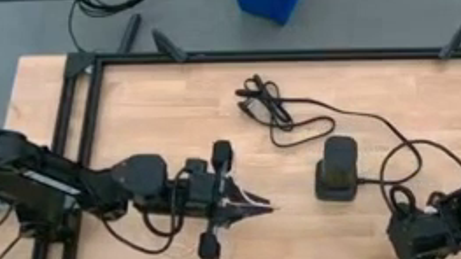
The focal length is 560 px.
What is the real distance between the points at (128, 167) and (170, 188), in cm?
8.5
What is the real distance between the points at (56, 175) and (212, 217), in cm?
22.7
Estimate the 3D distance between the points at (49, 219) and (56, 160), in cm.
16.9
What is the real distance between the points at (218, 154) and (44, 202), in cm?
29.6
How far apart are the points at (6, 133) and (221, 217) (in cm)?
31.6
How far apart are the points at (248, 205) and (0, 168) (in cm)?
34.4
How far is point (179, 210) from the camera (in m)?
0.85
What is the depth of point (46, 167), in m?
0.76
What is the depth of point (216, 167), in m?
0.89
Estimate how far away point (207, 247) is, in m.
0.82
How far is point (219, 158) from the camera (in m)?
0.87
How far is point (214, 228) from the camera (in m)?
0.85
